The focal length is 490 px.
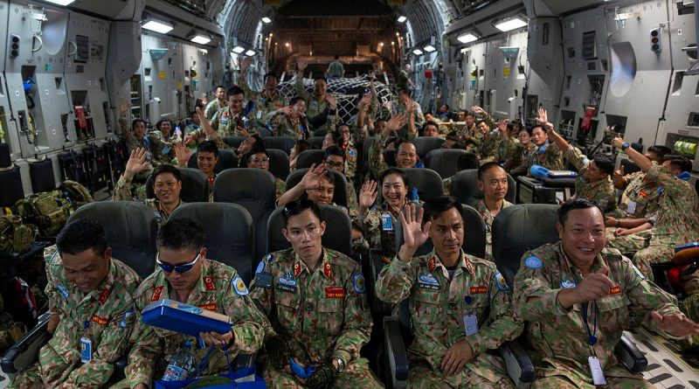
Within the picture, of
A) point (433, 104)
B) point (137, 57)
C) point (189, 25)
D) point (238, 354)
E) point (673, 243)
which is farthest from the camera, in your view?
point (433, 104)

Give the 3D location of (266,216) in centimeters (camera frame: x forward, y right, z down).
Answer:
(478, -80, 21)

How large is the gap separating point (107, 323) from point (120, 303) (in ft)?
0.40

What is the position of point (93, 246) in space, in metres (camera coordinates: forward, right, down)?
(2.68, -1.40, 0.29)

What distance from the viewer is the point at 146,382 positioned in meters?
2.55

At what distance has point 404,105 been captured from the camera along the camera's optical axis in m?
8.39

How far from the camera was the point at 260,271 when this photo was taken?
312 centimetres

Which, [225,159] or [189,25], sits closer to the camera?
[225,159]

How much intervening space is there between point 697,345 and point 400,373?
2.89m

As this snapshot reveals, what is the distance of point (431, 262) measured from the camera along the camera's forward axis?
9.92 feet

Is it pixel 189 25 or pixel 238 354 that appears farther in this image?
pixel 189 25

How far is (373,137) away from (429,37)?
1250 centimetres

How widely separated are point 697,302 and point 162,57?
11.6 meters

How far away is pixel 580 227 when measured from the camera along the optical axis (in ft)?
8.96

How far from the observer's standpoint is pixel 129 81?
10.3 meters

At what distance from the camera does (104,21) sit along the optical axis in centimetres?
916

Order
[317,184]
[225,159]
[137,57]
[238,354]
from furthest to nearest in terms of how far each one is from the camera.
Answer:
1. [137,57]
2. [225,159]
3. [317,184]
4. [238,354]

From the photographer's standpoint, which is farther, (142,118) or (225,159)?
(142,118)

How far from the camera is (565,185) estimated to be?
6293 mm

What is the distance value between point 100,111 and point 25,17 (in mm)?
2669

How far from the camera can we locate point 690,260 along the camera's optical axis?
459 centimetres

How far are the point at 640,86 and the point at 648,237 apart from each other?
9.58ft

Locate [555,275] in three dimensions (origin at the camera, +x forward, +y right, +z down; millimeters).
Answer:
(2850, 1195, 472)
